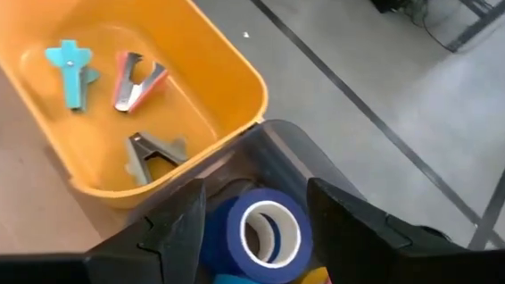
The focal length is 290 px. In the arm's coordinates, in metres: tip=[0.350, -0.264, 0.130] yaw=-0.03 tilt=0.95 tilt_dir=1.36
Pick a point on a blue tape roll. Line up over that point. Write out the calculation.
Blue tape roll: pixel (268, 233)
Spot straight below the gripper: (213, 243)
Error right in the image ≈ 0.045 m
Error up in the image ≈ 0.014 m
Image right, in the arm's axes = (cos(yaw), sin(yaw)) = (cos(-0.03), sin(-0.03)) = (1.000, -0.030)
Image up, in the arm's axes = (-sin(yaw), cos(yaw)) = (0.030, 1.000)
Move = error right × image right + error up × image up = 0.045 × (1.000, -0.030) + 0.014 × (0.030, 1.000) = (0.045, 0.013) m
Goal = tip + move = (0.350, -0.264) + (0.045, 0.013) = (0.395, -0.251) m
Length of the move = √(0.045² + 0.013²) = 0.047 m
Already lined up (within 0.02 m)? 0.047 ≥ 0.02, so no
